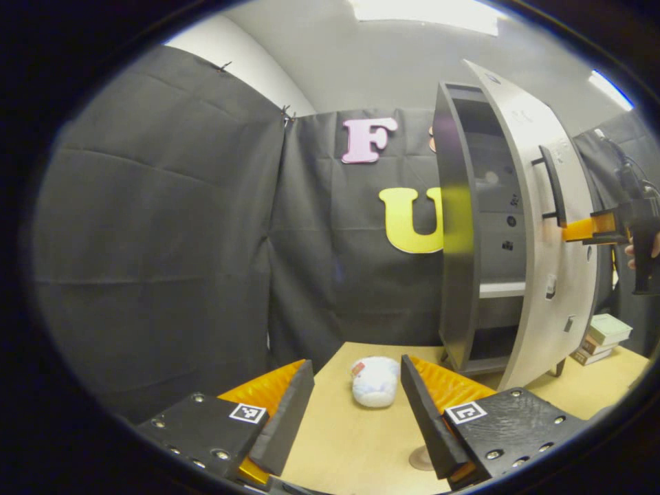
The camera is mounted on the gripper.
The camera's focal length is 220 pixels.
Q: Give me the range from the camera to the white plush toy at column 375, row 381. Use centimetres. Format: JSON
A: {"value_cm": 44.0}
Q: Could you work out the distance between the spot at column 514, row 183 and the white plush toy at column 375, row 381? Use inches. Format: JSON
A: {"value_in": 35.0}
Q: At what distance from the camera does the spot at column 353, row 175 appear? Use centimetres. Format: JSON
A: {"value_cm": 100.3}
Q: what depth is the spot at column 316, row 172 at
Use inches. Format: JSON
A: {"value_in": 41.3}
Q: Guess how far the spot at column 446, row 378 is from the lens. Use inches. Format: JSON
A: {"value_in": 3.7}
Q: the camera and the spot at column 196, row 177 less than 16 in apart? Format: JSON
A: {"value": false}
